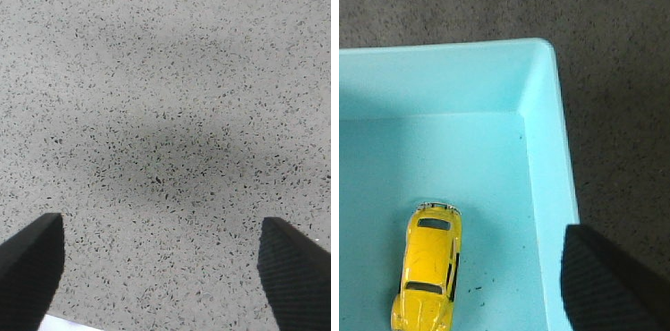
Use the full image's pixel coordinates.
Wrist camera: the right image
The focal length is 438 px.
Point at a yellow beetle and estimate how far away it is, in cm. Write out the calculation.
Location: (429, 275)
Endpoints: (403, 271), (457, 277)
Size in the image = √((457 − 403)² + (277 − 271)²) = 54 px
Real size ≈ 4.3 cm
Depth = focal length × real size / size in the image = 438 × 4.3 / 54 = 34.9 cm
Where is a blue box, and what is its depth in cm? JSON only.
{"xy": [557, 129], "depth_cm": 32.4}
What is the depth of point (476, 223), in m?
0.398
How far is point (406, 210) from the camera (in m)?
0.404
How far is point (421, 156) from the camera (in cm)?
42.4
